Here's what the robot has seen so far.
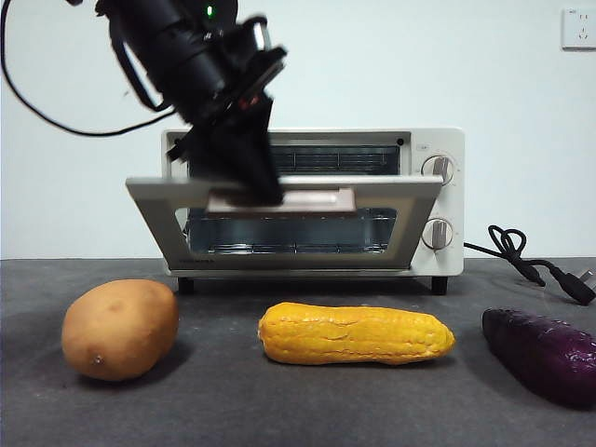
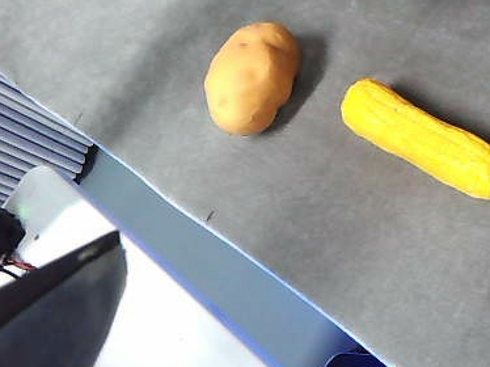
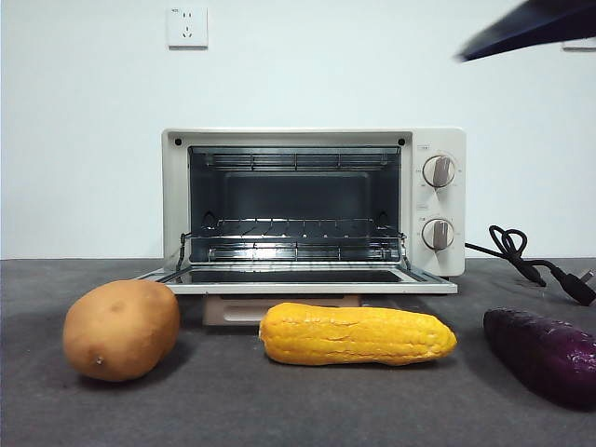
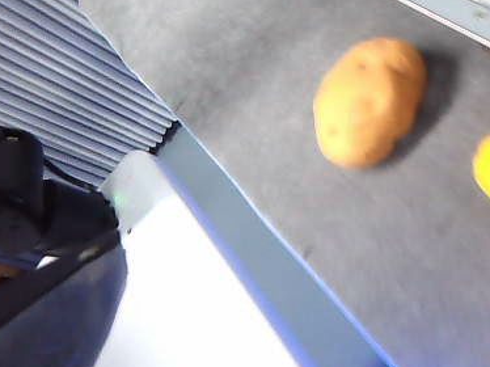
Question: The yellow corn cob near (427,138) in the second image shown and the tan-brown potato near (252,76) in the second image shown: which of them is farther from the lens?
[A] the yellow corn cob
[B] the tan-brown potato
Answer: B

